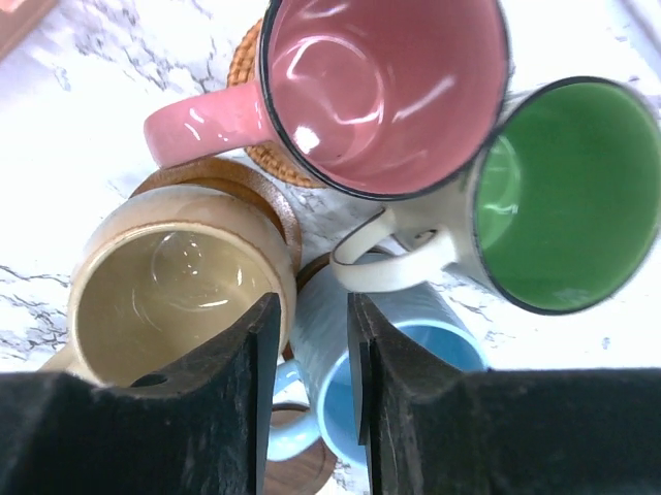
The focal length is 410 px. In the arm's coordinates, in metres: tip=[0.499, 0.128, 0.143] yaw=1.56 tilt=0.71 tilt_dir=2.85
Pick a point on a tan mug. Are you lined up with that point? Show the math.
Tan mug: pixel (184, 257)
Spot straight below the gripper: (295, 270)
Gap right in the image ≈ -0.055 m
Gap up in the image ≈ -0.004 m
Image right, in the arm's axes = (cos(yaw), sin(yaw)) = (cos(1.56), sin(1.56)) = (0.011, 1.000)
Image up, in the arm's axes = (-sin(yaw), cos(yaw)) = (-1.000, 0.011)
Move = gap right * image right + gap up * image up = -0.055 * (0.011, 1.000) + (-0.004) * (-1.000, 0.011) = (0.003, -0.055) m
Target = tip + move = (0.499, 0.128) + (0.003, -0.055) = (0.502, 0.073) m
Length of the move = sqrt(0.003^2 + (-0.055)^2) = 0.055 m
Lined up (within 0.02 m)? 0.055 >= 0.02, so no
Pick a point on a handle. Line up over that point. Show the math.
Handle: pixel (221, 121)
Spot straight below the gripper: (295, 270)
Gap right in the image ≈ -0.030 m
Gap up in the image ≈ 0.063 m
Image right, in the arm's axes = (cos(yaw), sin(yaw)) = (cos(1.56), sin(1.56)) = (0.011, 1.000)
Image up, in the arm's axes = (-sin(yaw), cos(yaw)) = (-1.000, 0.011)
Move = gap right * image right + gap up * image up = -0.030 * (0.011, 1.000) + 0.063 * (-1.000, 0.011) = (-0.063, -0.029) m
Target = tip + move = (0.499, 0.128) + (-0.063, -0.029) = (0.436, 0.099) m
Length of the move = sqrt((-0.063)^2 + (-0.029)^2) = 0.069 m
Lined up before the move (within 0.02 m)? 0.069 >= 0.02, so no
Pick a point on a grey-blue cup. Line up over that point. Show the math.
Grey-blue cup: pixel (416, 309)
Spot straight below the gripper: (295, 270)
Gap right in the image ≈ 0.056 m
Gap up in the image ≈ -0.019 m
Image right, in the arm's axes = (cos(yaw), sin(yaw)) = (cos(1.56), sin(1.56)) = (0.011, 1.000)
Image up, in the arm's axes = (-sin(yaw), cos(yaw)) = (-1.000, 0.011)
Move = gap right * image right + gap up * image up = 0.056 * (0.011, 1.000) + (-0.019) * (-1.000, 0.011) = (0.020, 0.056) m
Target = tip + move = (0.499, 0.128) + (0.020, 0.056) = (0.519, 0.184) m
Length of the move = sqrt(0.020^2 + 0.056^2) = 0.059 m
Lined up before the move (within 0.02 m)? 0.059 >= 0.02, so no
